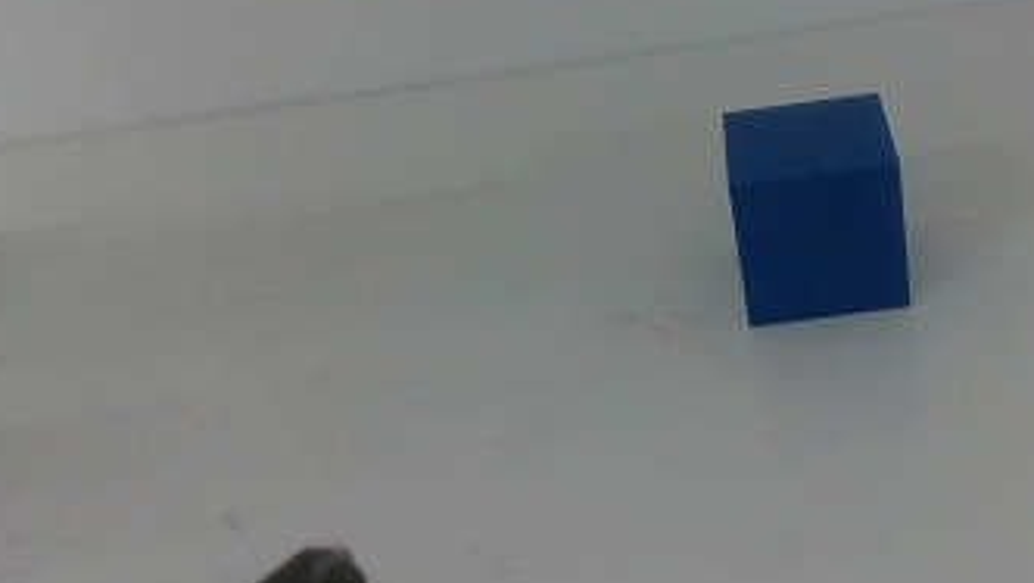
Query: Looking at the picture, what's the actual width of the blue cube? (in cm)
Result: 4.9
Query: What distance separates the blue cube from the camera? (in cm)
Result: 41.4
